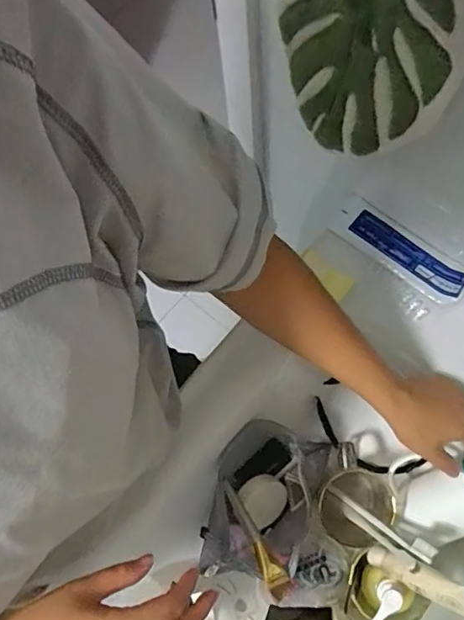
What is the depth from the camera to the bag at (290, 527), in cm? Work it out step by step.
Opposite edges: (275, 422), (277, 599)
Actual size parallel to the image plane ≈ 20.7 cm
Size in pixels = √((277 - 275)² + (599 - 422)²) = 177 px
Focal length ≈ 500 px
Depth = focal length × actual size / size in pixels = 500 × 20.7 / 177 = 58.5 cm
